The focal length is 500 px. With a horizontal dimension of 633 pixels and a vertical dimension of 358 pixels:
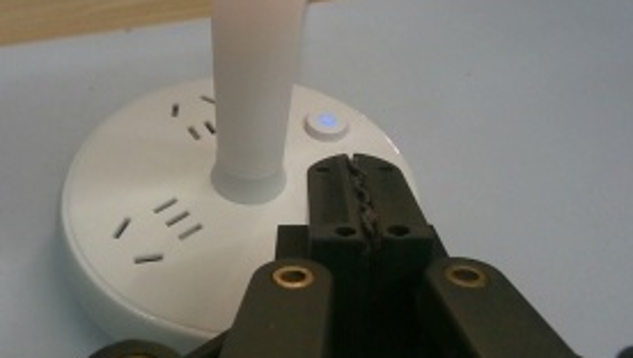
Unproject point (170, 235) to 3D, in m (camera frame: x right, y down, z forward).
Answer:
(-0.043, 0.017, 0.145)

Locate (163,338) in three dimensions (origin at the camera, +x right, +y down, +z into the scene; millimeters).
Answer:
(-40, 42, 130)

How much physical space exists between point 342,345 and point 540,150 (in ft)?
0.655

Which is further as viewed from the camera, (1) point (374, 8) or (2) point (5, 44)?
(1) point (374, 8)

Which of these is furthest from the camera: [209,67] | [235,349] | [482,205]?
[209,67]

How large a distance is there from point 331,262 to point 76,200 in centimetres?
10.5

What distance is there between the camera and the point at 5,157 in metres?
0.198

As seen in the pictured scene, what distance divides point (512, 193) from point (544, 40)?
0.153 meters

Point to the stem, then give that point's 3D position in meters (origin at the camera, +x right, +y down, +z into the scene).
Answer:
(260, 44), at (-0.013, -0.032, 0.118)

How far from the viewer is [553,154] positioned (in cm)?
24.4

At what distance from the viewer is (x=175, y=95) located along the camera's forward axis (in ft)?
0.626

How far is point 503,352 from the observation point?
57 millimetres

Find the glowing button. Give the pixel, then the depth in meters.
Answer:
[322, 120], 0.186 meters

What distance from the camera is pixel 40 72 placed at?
23.6 centimetres

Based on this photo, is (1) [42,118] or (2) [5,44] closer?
(1) [42,118]

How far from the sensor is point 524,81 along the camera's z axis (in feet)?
0.937

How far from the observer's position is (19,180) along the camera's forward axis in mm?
190

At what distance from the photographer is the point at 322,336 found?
2.36 inches

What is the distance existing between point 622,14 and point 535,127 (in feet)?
0.593
